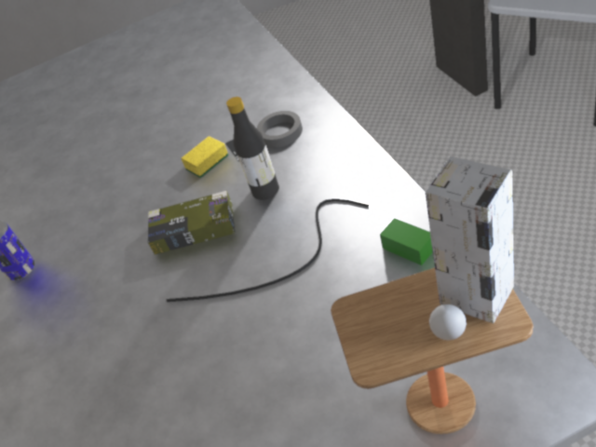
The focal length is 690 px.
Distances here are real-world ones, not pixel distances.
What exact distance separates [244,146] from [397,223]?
329 millimetres

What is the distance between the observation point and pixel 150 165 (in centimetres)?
160.5

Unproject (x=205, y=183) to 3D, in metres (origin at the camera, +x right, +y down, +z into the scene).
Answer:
(-0.204, -0.087, 1.511)

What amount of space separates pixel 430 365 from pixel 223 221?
2.078 feet

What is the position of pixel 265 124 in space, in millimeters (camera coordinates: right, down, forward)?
(-74, -228, 1584)

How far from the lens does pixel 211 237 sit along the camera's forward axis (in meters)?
1.38

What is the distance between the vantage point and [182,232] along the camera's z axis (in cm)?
136.0

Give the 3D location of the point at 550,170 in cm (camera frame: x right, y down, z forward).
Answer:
(90.0, -18.8, 248.8)

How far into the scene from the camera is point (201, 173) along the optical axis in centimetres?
152.3

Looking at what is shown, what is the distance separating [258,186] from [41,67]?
105.2 centimetres

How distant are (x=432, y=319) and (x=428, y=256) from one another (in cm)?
40.5

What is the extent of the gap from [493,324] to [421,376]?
24.4cm

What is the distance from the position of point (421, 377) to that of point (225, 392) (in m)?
0.32

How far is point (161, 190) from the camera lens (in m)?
1.53

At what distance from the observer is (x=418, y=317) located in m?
0.88

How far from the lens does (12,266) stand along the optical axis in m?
1.40

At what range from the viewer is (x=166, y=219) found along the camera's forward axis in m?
1.40

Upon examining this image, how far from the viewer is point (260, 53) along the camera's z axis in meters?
1.84
